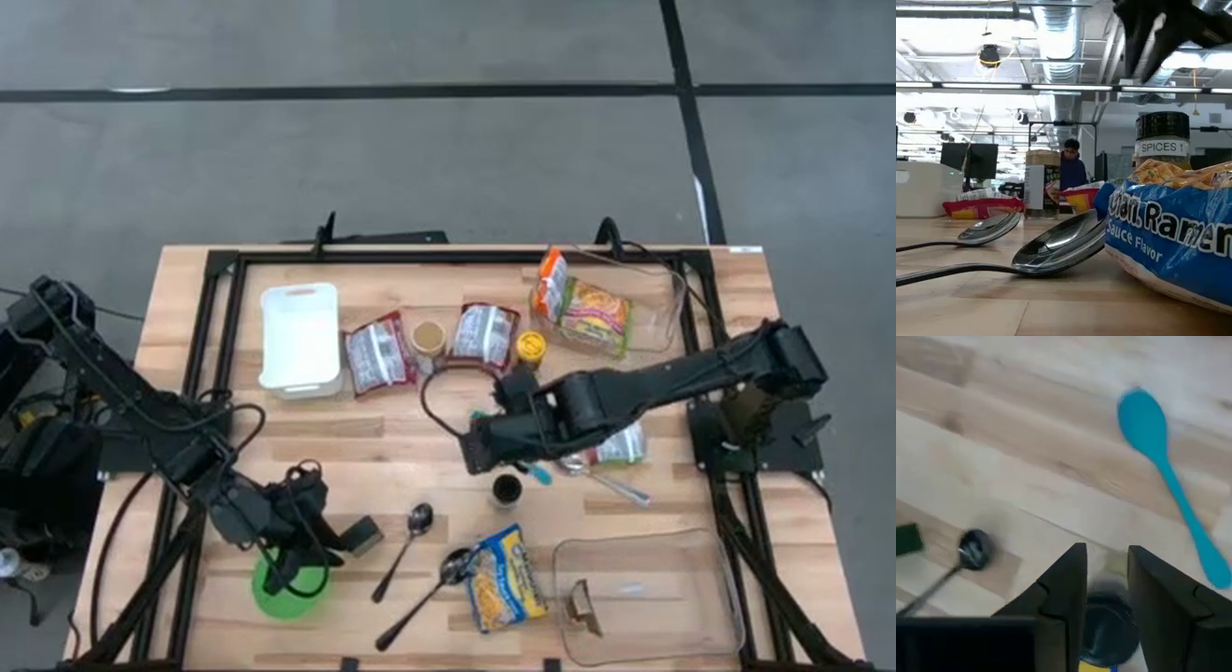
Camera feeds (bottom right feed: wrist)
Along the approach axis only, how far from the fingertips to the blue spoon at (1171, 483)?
14.6 cm ahead.
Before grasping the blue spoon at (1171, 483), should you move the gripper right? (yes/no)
yes
